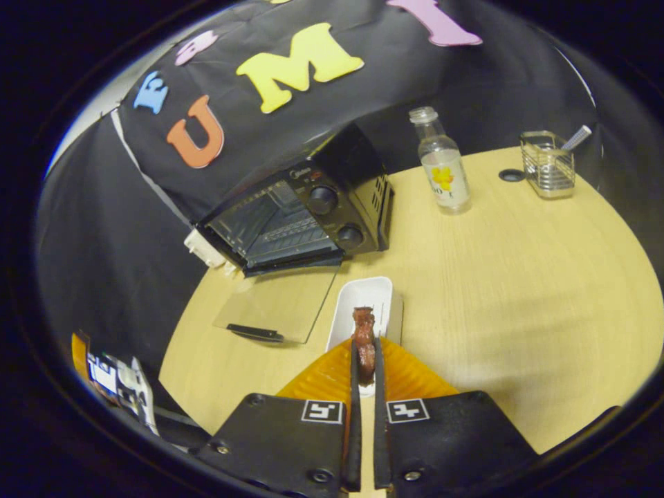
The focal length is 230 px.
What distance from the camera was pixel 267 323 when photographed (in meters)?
0.354

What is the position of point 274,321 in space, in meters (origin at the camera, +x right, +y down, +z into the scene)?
(-0.101, 0.137, 0.350)

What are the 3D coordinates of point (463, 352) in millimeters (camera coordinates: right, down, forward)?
(119, 111, 159)

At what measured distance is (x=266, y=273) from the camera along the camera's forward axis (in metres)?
0.444

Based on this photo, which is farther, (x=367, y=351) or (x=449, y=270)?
(x=449, y=270)

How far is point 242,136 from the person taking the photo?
0.624 metres

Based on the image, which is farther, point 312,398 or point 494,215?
point 494,215

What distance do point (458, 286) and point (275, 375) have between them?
0.922 feet

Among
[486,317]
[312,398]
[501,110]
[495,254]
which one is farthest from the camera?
[501,110]

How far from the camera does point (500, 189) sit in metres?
0.282

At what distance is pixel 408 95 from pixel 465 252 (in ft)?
1.602

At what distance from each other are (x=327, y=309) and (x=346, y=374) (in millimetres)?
222

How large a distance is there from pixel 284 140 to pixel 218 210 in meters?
0.399

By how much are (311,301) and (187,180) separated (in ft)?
3.024

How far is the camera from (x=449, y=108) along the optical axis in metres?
0.399

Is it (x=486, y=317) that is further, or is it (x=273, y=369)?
(x=273, y=369)

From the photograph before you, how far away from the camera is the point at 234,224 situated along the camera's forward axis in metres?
0.470

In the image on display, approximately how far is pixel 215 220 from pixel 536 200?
573mm

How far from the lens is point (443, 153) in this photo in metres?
0.242

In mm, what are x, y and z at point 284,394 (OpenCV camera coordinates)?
(-22, 68, 72)

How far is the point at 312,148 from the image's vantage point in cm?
27.3

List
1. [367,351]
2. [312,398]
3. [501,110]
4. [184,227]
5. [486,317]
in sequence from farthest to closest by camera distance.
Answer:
1. [184,227]
2. [501,110]
3. [486,317]
4. [367,351]
5. [312,398]

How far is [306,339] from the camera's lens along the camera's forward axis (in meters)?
0.283
